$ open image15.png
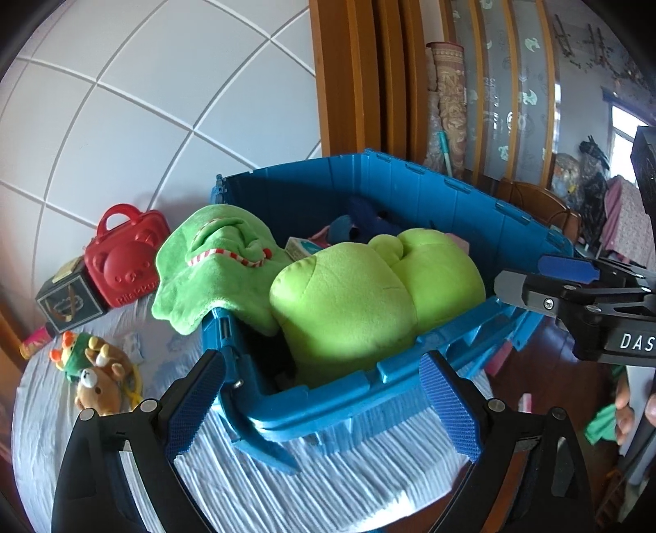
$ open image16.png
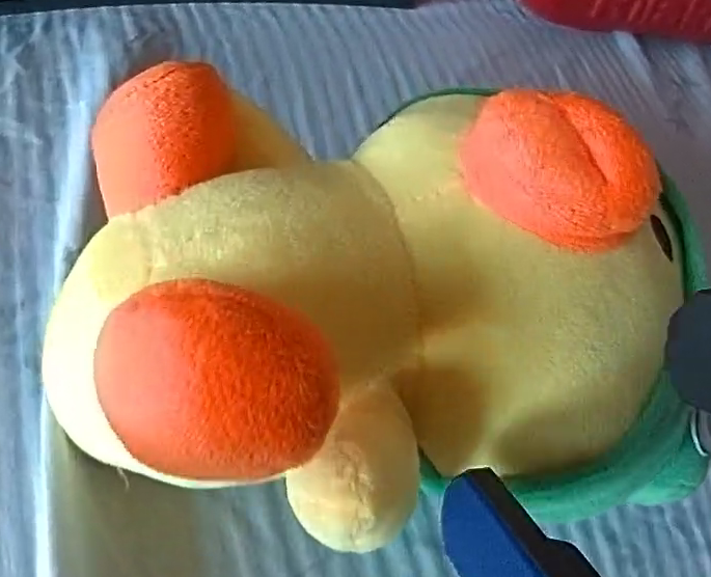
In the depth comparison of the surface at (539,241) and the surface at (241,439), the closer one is the surface at (241,439).
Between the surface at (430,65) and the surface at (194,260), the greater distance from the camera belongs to the surface at (430,65).
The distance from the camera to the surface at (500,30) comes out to 33.1 cm.
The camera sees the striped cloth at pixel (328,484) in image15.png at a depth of 29.1 cm.
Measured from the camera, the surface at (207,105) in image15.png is 60.6 cm away.
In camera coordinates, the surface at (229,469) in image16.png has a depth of 9.4 cm.
